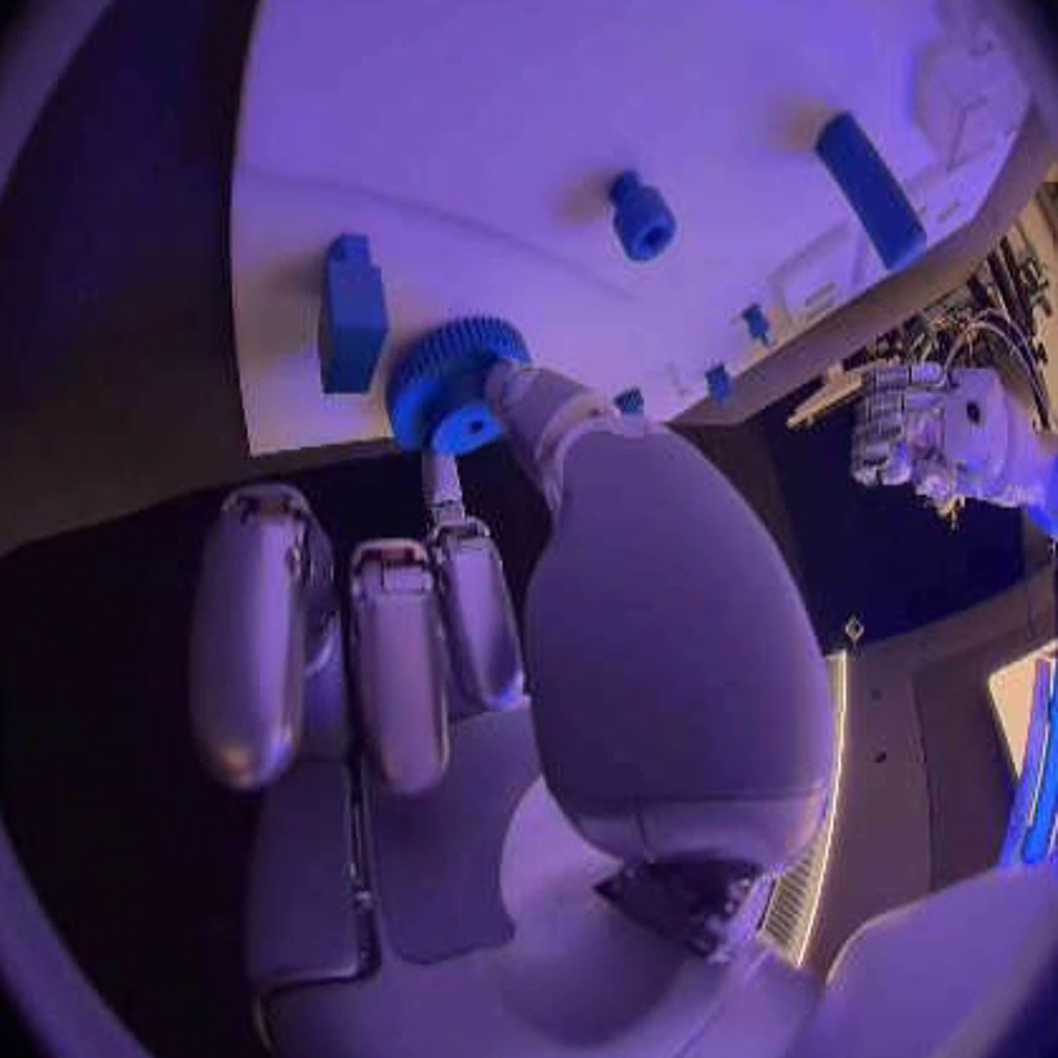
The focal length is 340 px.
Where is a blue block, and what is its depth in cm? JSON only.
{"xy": [354, 311], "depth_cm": 5.9}
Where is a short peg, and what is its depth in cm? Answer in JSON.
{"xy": [642, 213], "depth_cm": 6.0}
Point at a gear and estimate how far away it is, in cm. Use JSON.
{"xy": [455, 382], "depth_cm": 11.2}
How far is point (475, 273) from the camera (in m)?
0.090
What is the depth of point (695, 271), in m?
0.117
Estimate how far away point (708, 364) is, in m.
0.240
